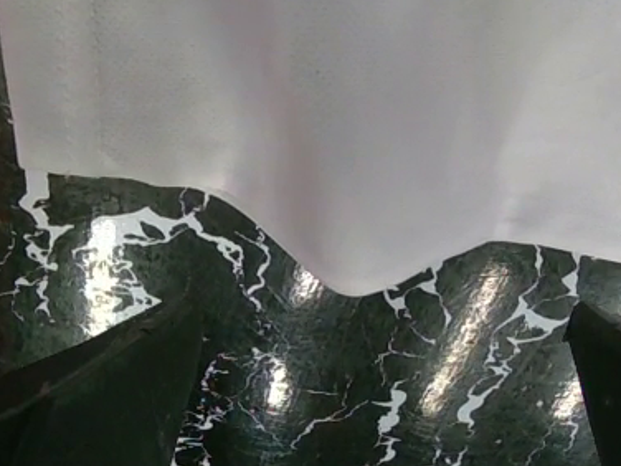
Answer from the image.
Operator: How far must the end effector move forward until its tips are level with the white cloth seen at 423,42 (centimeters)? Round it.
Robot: 6 centimetres.
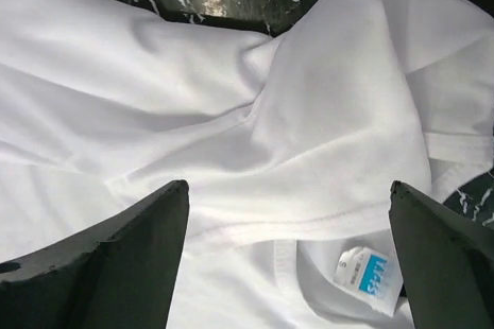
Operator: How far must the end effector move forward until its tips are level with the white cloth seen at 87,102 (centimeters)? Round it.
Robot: 8 centimetres.
